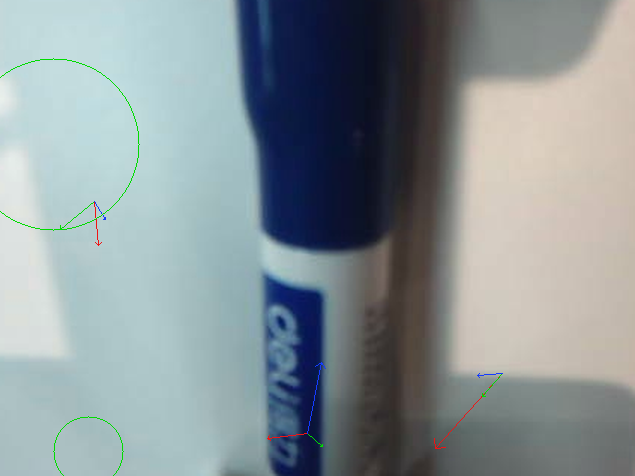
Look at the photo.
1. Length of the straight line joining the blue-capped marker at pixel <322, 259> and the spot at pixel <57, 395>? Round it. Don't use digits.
five centimetres
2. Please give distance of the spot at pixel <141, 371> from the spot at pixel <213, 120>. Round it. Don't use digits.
four centimetres
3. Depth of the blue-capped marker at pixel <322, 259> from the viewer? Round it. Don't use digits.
seven centimetres
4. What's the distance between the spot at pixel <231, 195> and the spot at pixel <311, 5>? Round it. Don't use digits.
three centimetres
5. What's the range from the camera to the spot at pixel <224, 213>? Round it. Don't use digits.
nine centimetres
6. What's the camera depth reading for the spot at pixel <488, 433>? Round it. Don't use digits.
ten centimetres
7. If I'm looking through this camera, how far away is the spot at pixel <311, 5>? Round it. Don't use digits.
six centimetres
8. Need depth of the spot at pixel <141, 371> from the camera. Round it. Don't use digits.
ten centimetres
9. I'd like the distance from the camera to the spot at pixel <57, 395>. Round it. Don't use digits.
eleven centimetres
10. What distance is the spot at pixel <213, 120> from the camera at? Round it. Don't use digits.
eight centimetres
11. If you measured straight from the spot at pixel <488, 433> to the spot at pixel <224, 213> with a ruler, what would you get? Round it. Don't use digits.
five centimetres
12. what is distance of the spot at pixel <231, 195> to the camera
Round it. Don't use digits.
nine centimetres
